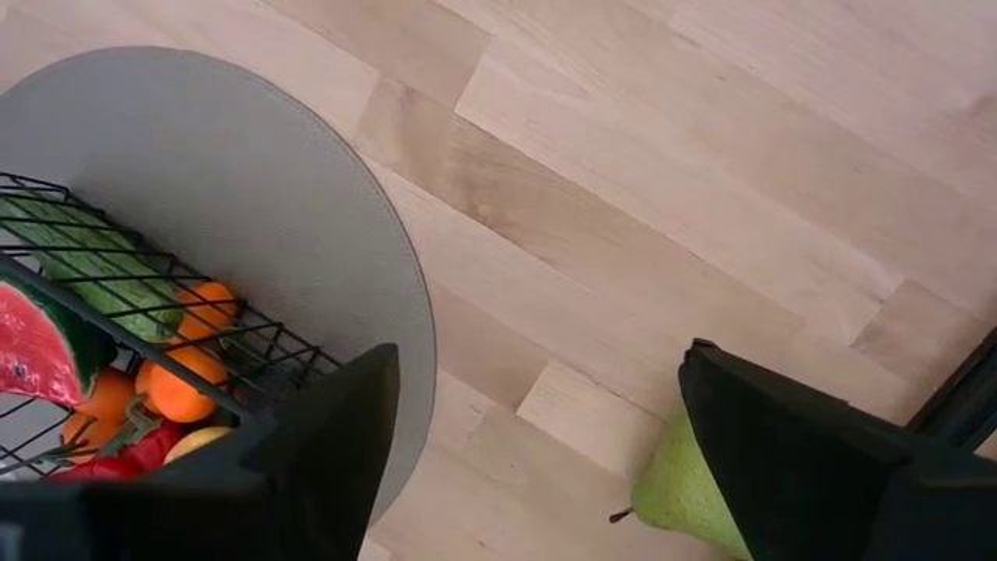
Which way could the watermelon slice at (56,349) slide in the image and risk hitting the green pear at (676,497), right or left?
1) left
2) right
2
To switch this shot from landscape to portrait, suppose you rotate it a quarter turn to the left, counterclockwise. Would the green pear at (676,497) then sit above or below the watermelon slice at (56,349)?
1) below
2) above
2
